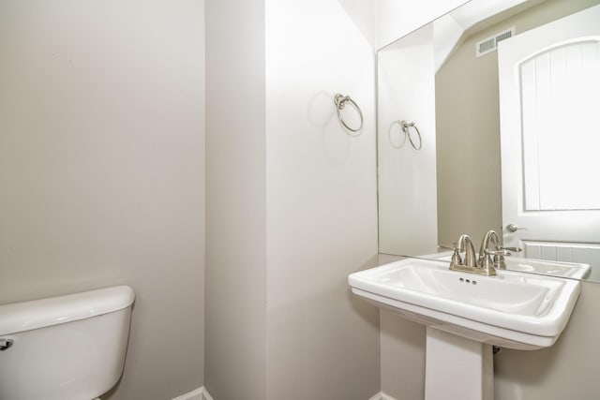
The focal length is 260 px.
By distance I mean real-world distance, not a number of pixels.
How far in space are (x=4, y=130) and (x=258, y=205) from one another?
987mm

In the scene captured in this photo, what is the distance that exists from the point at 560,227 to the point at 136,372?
5.95ft

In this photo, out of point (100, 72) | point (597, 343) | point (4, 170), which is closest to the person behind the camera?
point (597, 343)

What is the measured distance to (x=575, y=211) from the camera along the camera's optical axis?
862 mm

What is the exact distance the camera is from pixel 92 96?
114 cm

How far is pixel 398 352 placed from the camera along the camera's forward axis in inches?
51.2

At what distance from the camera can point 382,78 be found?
1.37 meters

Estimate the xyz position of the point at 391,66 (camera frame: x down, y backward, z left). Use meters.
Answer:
(-0.69, -1.36, -0.47)

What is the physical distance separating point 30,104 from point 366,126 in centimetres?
141

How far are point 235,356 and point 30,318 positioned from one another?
72cm

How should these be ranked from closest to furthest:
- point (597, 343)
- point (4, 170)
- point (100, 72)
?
point (597, 343) → point (4, 170) → point (100, 72)

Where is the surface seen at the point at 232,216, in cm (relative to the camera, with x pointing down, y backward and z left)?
(8, -118, 30)

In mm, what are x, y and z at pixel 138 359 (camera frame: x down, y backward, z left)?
(743, -1232, 754)

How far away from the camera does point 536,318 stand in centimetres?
60

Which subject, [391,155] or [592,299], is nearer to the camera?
[592,299]

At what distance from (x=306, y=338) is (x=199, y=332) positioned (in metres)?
0.69

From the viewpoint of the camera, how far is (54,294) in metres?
1.05

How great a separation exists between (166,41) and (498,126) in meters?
1.57

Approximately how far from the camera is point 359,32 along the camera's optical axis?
4.31 feet

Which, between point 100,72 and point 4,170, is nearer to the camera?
point 4,170

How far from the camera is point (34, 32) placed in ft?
3.42

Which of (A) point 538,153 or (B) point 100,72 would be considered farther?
(B) point 100,72

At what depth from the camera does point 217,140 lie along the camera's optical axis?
132 centimetres
